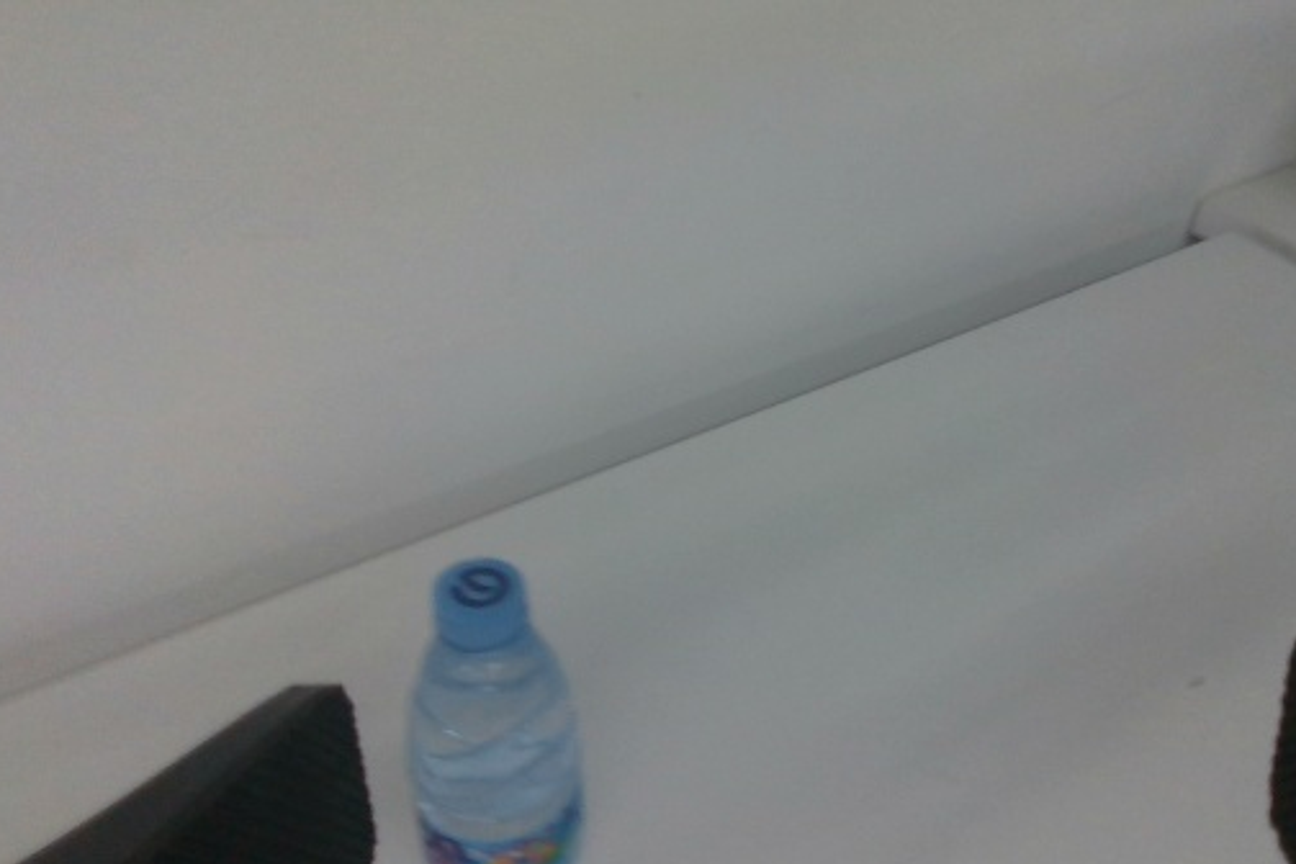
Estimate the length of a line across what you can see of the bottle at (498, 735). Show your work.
Actual span ≈ 6.2 cm
Endpoints: (410, 735), (577, 735)
Span in pixels = 577 − 410 = 167 px
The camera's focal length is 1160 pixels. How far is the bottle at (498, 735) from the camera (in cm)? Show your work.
Depth = focal length × actual span / span in pixels = 1160 × 6.2 / 167 = 43.1 cm
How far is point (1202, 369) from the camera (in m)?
0.809
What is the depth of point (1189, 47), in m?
0.907
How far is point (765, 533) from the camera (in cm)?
67.5
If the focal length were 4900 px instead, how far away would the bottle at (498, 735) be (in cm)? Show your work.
Depth = focal length × actual span / span in pixels = 4900 × 6.2 / 167 = 181.9 cm
